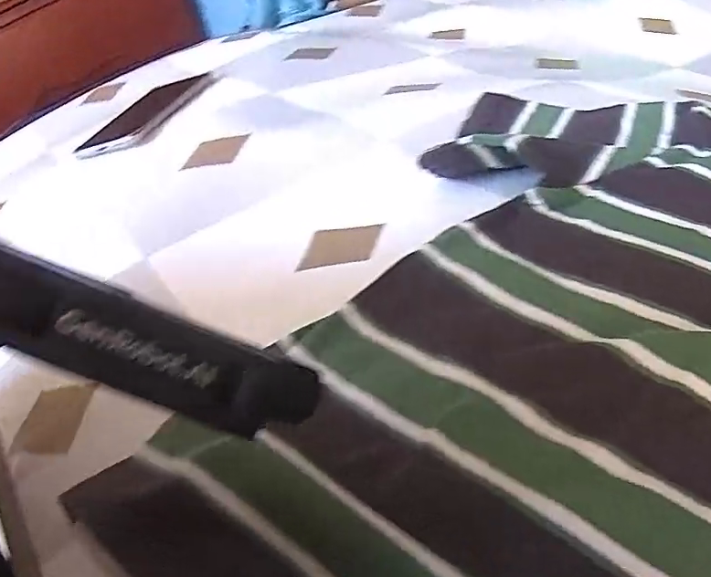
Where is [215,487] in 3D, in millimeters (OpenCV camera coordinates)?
(-56, 77, 256)

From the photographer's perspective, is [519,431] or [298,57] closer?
[519,431]

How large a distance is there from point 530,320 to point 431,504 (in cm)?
10.4

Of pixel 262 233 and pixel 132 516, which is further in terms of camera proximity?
pixel 262 233

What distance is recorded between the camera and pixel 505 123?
1.610 feet

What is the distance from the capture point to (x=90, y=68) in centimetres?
106.6

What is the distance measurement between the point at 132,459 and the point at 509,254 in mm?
208

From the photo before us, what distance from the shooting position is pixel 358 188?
1.476 feet

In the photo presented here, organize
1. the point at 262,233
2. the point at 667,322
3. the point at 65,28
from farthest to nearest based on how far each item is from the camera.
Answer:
the point at 65,28 → the point at 262,233 → the point at 667,322

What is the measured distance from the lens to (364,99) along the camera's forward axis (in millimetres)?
579

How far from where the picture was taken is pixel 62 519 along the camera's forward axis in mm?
274

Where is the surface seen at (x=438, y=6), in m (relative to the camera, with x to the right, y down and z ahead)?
(0.110, -0.408, 0.911)

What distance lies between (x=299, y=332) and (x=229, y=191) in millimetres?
183

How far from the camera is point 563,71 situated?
0.66m

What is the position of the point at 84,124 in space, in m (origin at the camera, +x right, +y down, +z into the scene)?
(-0.291, -0.190, 0.689)

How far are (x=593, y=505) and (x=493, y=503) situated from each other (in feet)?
0.11

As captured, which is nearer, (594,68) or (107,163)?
(107,163)

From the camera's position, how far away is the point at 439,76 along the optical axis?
2.092 feet

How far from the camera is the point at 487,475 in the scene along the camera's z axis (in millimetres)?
230

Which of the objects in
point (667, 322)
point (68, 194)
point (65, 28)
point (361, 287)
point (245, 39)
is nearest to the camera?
point (667, 322)

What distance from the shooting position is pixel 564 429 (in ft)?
0.78

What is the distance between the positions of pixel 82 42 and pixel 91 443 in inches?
37.38

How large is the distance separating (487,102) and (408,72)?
163mm
